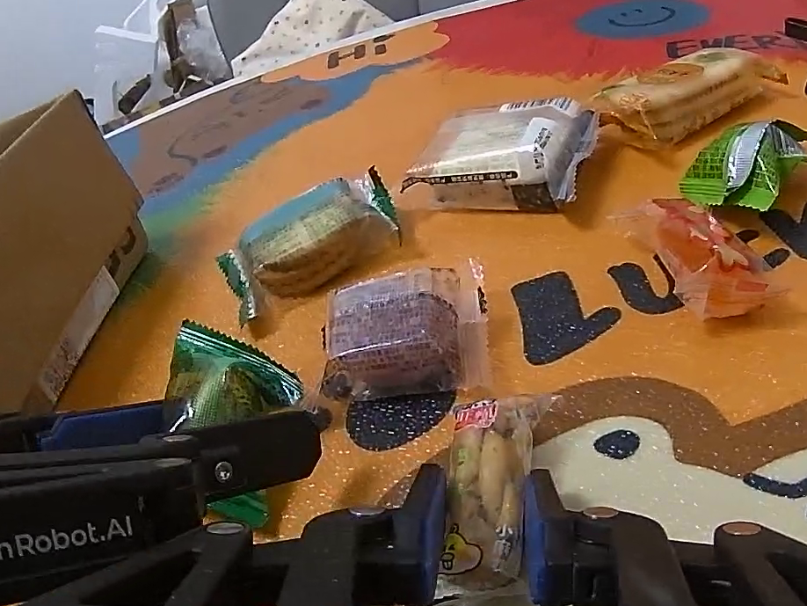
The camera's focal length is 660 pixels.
(1) Between the purple packet at (397, 324) and the white cracker packet at (503, 158), which is at greater depth?
Solution: the white cracker packet
(2) Between the teal cracker packet at (309, 237) and the orange packet at (708, 265), which is at greater depth?
Solution: the teal cracker packet
(3) Between the light green packet at (745, 168) and the beige biscuit packet at (682, 91), which is at greater depth?
Solution: the beige biscuit packet
(4) What is the true length of the white cracker packet at (503, 158), not its size in pixels (cm)? A rough figure will do.
Solution: 8 cm
